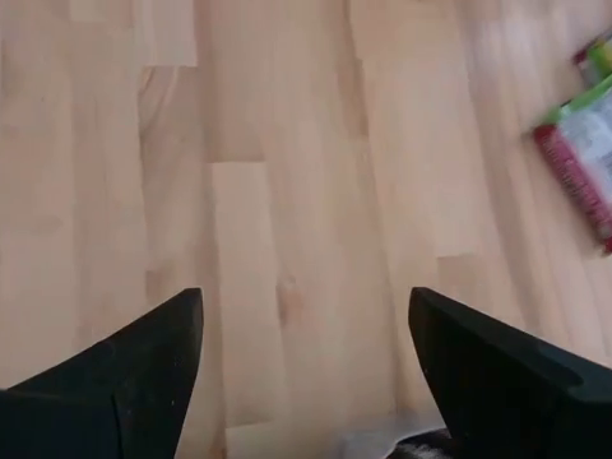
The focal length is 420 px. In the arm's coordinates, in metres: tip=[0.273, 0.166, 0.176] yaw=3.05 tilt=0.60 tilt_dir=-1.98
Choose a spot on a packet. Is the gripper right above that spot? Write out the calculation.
Packet: at (611, 157)
Going straight down, the gripper lands at: (229, 311)
Error right in the picture ≈ 0.328 m
Error up in the picture ≈ 0.133 m
Picture right, in the arm's axes = (cos(yaw), sin(yaw)) = (cos(3.05), sin(3.05)) = (-0.996, 0.091)
Picture up, in the arm's axes = (-sin(yaw), cos(yaw)) = (-0.091, -0.996)
Move = error right × picture right + error up × picture up = 0.328 × (-0.996, 0.091) + 0.133 × (-0.091, -0.996) = (-0.339, -0.103) m
Goal = tip + move = (0.273, 0.166) + (-0.339, -0.103) = (-0.066, 0.063) m
Length of the move = √((-0.339)² + (-0.103)²) = 0.354 m
Lined up (within 0.02 m)? 0.354 ≥ 0.02, so no
